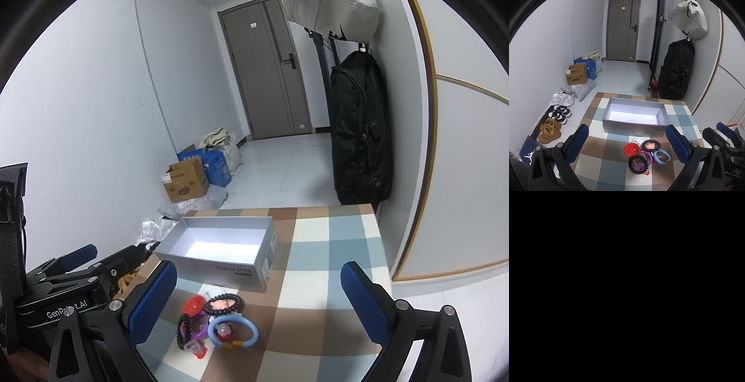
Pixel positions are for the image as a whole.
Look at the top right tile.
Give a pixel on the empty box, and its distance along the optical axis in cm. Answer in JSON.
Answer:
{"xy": [634, 116], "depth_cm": 31.7}

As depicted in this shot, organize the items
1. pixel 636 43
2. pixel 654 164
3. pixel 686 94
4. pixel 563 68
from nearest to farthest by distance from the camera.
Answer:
pixel 654 164
pixel 686 94
pixel 563 68
pixel 636 43

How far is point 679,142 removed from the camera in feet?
0.23

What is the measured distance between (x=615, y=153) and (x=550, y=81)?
1019 mm

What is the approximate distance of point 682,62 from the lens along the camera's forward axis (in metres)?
0.41

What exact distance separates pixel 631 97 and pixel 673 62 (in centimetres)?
34.8

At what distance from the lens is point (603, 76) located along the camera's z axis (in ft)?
4.98

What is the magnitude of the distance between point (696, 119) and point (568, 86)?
53.06 inches

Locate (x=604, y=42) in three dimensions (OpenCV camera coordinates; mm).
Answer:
(-596, -1575, 2063)

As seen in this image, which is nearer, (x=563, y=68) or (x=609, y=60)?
(x=563, y=68)

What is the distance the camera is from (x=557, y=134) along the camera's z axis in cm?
57.1

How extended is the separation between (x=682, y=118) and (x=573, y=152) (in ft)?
1.23

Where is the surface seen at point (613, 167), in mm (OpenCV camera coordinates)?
(-32, 165, 177)

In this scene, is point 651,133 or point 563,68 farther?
point 563,68

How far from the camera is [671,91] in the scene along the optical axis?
1.798 feet

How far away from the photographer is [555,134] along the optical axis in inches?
21.48

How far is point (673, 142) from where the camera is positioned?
0.267 ft

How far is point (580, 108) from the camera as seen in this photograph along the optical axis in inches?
35.43
